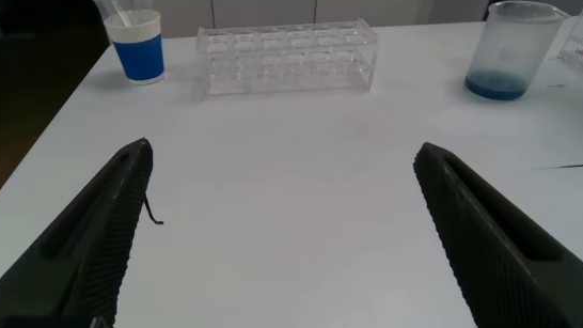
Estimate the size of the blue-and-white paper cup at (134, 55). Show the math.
True span: about 10.4 cm
Endpoints: (131, 11), (137, 84)
Apparent span = sqrt((137 - 131)^2 + (84 - 11)^2) = 73 px
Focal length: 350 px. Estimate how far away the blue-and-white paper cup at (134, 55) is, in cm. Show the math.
Distance from the camera = focal length * true span / apparent span = 350 * 10.4 / 73 = 49.9 cm
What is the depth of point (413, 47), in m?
0.58
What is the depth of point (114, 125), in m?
0.44
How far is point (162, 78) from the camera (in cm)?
53.5
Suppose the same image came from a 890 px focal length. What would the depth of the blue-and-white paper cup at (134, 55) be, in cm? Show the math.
Distance from the camera = focal length * true span / apparent span = 890 * 10.4 / 73 = 126.8 cm
